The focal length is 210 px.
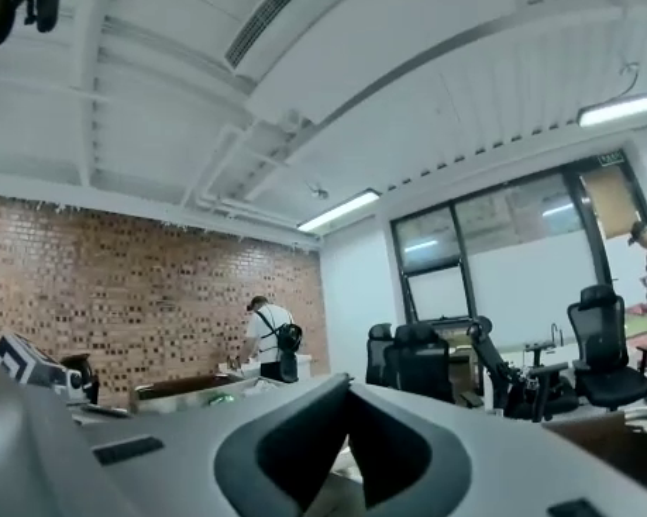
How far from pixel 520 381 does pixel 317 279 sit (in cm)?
314.9

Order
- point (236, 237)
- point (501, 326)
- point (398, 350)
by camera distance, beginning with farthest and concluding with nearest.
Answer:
point (236, 237) > point (501, 326) > point (398, 350)

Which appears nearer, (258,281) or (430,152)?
(430,152)

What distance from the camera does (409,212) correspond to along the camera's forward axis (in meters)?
2.995

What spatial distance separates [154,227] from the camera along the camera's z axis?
2.101 meters

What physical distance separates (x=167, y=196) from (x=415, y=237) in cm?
343.4

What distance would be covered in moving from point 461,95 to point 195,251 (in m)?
3.165

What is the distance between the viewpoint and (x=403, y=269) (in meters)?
3.012

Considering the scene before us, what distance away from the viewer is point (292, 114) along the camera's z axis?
136.1cm

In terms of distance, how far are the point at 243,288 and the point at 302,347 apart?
1.272 meters

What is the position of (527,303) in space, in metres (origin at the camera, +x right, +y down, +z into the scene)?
(2.337, 0.492, 1.769)

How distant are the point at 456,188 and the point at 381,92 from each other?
1.841 meters

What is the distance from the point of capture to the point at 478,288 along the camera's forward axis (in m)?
2.230

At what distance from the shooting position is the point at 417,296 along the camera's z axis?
2.856m

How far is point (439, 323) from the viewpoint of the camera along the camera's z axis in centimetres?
256.2

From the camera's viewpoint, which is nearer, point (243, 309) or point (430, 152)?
point (430, 152)

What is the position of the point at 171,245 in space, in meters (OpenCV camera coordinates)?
(-1.763, -0.164, 2.206)

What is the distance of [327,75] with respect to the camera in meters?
0.972

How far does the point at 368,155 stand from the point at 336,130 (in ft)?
2.406

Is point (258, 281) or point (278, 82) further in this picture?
point (258, 281)

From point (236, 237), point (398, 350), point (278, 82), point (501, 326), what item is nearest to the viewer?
point (278, 82)

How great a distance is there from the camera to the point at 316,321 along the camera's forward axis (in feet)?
11.206

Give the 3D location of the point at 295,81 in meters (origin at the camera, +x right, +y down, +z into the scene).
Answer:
(-0.172, -0.981, 0.990)
